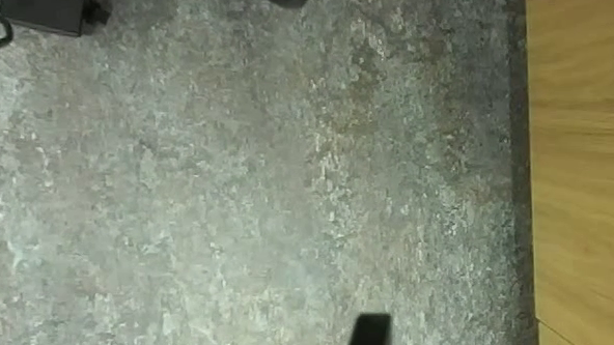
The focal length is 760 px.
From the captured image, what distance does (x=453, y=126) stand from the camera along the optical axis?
34.89 inches

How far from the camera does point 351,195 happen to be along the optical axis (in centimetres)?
88.3

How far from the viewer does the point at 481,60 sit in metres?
0.883

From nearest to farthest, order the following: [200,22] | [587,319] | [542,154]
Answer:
[587,319], [542,154], [200,22]

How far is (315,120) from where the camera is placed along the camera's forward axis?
872mm

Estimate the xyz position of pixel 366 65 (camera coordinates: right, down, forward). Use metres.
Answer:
(0.069, -0.120, 0.871)

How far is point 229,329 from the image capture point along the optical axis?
34.85 inches

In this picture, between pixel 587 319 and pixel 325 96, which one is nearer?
pixel 587 319

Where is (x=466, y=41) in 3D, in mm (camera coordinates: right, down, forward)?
(184, -152, 879)

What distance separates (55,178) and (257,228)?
0.697ft

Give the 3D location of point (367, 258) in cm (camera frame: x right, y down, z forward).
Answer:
(7.1, 10.1, 89.0)

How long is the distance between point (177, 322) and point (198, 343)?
3.3cm

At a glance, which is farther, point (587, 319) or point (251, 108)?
point (251, 108)

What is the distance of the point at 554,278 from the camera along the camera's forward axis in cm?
75.0

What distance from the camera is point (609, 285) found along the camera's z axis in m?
0.631

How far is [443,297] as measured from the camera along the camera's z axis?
2.960 ft

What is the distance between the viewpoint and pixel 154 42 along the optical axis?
33.62 inches

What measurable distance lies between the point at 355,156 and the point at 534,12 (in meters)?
0.256

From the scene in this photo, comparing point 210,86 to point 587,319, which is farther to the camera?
point 210,86

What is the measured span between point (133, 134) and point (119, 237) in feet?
0.371

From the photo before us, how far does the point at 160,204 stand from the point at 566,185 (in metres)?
0.437

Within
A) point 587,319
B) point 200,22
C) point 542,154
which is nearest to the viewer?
point 587,319

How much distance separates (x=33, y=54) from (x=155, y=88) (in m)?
0.119
